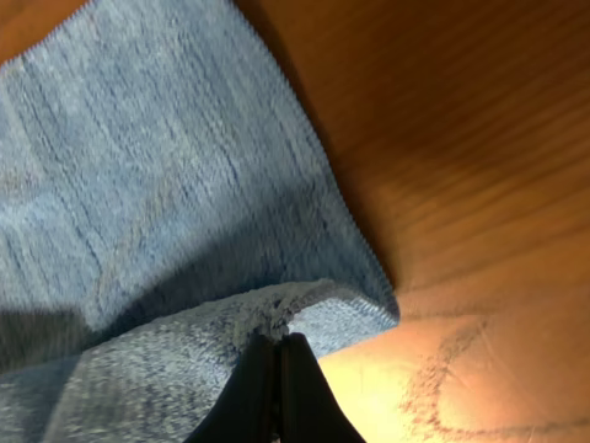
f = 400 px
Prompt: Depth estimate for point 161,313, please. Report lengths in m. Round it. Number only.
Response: 0.19

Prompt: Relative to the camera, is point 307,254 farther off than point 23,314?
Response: no

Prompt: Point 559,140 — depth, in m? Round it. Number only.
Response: 0.14

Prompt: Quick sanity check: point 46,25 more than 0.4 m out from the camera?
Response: no

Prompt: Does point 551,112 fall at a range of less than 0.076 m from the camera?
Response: no

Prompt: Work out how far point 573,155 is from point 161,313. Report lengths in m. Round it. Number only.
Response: 0.18

